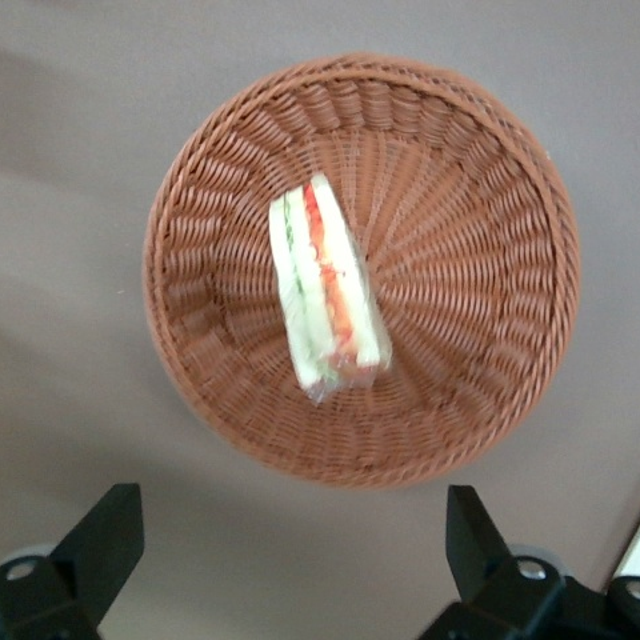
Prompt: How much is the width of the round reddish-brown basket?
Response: ~28.9 cm

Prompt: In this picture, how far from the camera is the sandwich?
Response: ~29.6 cm

